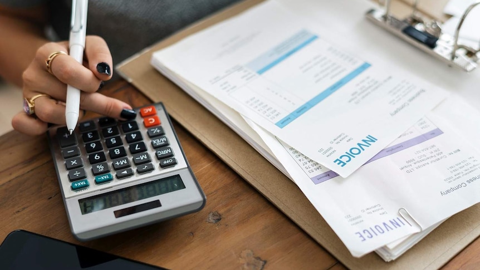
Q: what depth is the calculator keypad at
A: about 0.554 m
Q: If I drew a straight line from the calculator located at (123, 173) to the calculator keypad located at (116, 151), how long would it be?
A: about 0.024 m
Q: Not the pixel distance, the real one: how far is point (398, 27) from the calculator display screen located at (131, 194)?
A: about 0.299 m
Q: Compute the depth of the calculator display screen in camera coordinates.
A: about 0.529 m
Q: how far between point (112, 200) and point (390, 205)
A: about 0.204 m
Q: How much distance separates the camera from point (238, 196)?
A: about 0.548 m
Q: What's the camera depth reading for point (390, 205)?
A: about 0.519 m
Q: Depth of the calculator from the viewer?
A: about 0.538 m
